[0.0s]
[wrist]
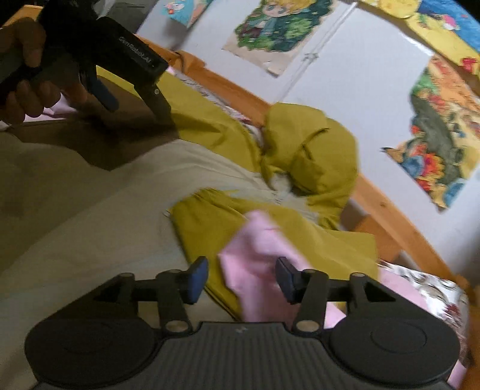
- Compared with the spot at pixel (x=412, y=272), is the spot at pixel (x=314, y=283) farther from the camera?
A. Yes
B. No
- B.
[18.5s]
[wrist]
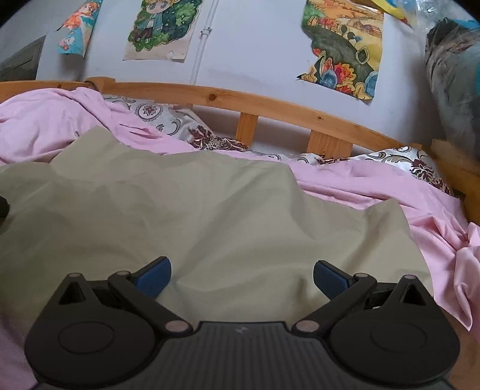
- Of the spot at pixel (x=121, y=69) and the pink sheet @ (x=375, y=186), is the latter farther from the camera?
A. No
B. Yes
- A.
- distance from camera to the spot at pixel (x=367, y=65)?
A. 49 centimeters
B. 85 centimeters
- A.
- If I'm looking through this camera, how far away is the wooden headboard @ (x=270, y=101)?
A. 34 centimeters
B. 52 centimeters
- B.
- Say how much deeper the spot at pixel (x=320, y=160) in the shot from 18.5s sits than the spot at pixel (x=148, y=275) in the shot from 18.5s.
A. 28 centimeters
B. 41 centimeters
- B.
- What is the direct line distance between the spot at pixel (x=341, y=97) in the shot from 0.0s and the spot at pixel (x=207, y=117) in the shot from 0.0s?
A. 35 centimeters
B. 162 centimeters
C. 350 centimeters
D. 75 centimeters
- A.
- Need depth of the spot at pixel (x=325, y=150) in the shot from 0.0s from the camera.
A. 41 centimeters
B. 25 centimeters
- A.
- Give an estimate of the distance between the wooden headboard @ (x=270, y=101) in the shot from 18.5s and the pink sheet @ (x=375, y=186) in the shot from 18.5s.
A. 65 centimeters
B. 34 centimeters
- B.
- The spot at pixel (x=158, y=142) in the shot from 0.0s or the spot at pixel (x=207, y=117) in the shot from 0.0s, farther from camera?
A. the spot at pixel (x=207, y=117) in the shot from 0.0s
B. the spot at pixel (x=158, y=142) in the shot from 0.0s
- A.
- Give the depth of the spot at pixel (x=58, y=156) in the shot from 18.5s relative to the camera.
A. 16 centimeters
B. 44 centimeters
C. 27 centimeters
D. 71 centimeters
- C.
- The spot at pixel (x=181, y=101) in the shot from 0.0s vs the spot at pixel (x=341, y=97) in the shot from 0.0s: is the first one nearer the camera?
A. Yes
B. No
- A.
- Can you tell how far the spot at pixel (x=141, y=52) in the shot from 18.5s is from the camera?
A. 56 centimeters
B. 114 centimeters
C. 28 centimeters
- A.
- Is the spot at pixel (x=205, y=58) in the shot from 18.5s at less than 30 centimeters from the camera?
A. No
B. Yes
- A.
